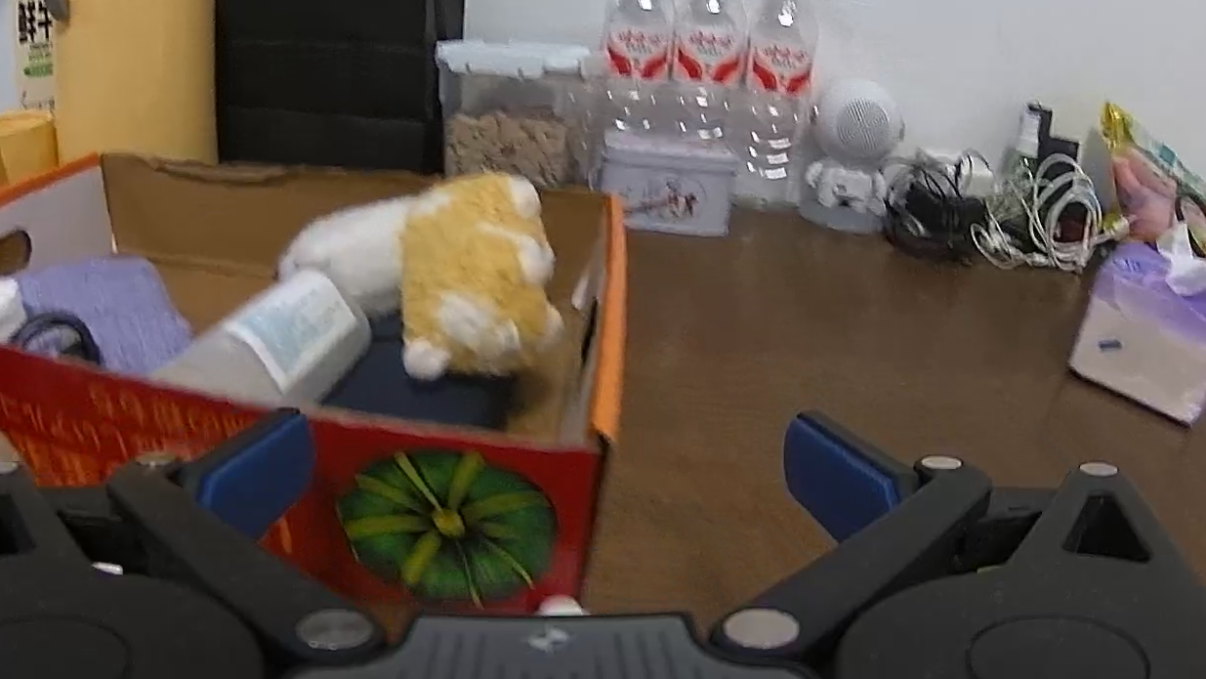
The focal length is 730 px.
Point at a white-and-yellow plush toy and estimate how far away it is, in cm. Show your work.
Position in the image: (477, 250)
Opposite edges: (401, 280), (551, 271)
Apparent size = √((551 − 401)² + (280 − 271)²) = 150 px
True size ≈ 5.6 cm
Depth = focal length × true size ÷ apparent size = 730 × 5.6 ÷ 150 = 27.3 cm
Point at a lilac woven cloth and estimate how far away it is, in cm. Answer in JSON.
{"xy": [118, 295], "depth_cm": 28.4}
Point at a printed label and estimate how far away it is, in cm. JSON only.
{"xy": [297, 321], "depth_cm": 23.5}
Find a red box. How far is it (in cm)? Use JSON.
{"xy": [216, 229], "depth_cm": 40.1}
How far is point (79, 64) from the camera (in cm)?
44.0
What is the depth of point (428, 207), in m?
0.293
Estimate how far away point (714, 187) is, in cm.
54.3
